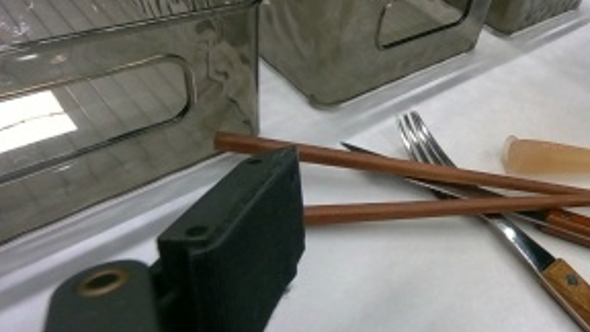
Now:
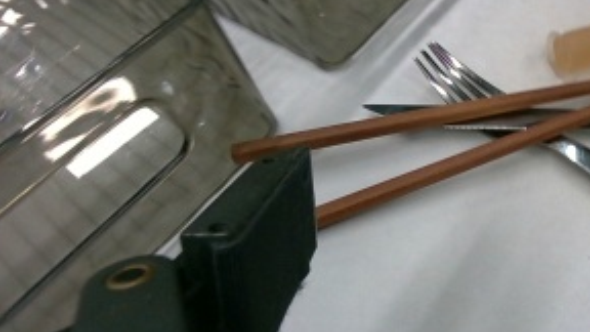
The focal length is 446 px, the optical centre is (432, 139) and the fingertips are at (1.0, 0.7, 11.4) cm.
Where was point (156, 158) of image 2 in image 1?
[152, 113]
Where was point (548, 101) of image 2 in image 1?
[494, 186]
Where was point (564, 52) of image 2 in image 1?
[516, 154]
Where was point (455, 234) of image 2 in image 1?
[390, 269]
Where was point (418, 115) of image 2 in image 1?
[389, 161]
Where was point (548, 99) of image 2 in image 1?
[495, 184]
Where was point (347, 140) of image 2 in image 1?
[322, 162]
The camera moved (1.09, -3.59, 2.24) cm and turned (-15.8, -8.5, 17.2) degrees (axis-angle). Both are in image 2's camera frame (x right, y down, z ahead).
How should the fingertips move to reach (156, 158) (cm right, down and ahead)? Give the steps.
In image 1: (152, 113)
Lens distortion: small
With the camera's turn undone = (152, 113) rotated by (15.8, 8.5, -17.2) degrees = (217, 66)
Shift in y = 66 - 158 = -92 px
Pixels from centre = 66 - 139 = -73 px
Depth = (focal length * move down - pixels from centre * move ahead) / shift = (446 * (-3.59) - (-73) * 2.24) / (-92) = (-1601.14 - (-163.52)) / (-92) = -1437.62 / (-92) = 15.6 cm
Right of the camera = (x - centre x) * depth / focal length = (156 - 432) * 15.6 / 446 = -9.7 cm
Down from the camera = (y - centre y) * depth / focal length = (158 - 139) * 15.6 / 446 = 0.7 cm
From the fingertips = (right, down, depth) - fingertips = (-9.7, 0.7, 15.6) - (1.0, 0.7, 11.4) = (-10.7, 0.0, 4.2) cm
Would closing now pinch that exact spot? no
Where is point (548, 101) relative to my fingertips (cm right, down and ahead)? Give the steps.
In image 1: (494, 186)
Lens distortion: small
With the camera's turn undone = (494, 186) rotated by (15.8, 8.5, -17.2) degrees = (557, 31)
Shift in y = 31 - 101 = -70 px
Pixels from centre = 31 - 139 = -108 px
Depth = (focal length * move down - pixels from centre * move ahead) / shift = (446 * (-3.59) - (-108) * 2.24) / (-70) = (-1601.14 - (-241.92)) / (-70) = -1359.22 / (-70) = 19.4 cm
Right of the camera = (x - centre x) * depth / focal length = (548 - 432) * 19.4 / 446 = 5.0 cm
Down from the camera = (y - centre y) * depth / focal length = (101 - 139) * 19.4 / 446 = -1.7 cm
From the fingertips = (right, down, depth) - fingertips = (5.0, -1.7, 19.4) - (1.0, 0.7, 11.4) = (4.0, -2.4, 8.0) cm
Would closing now pinch that exact spot? no
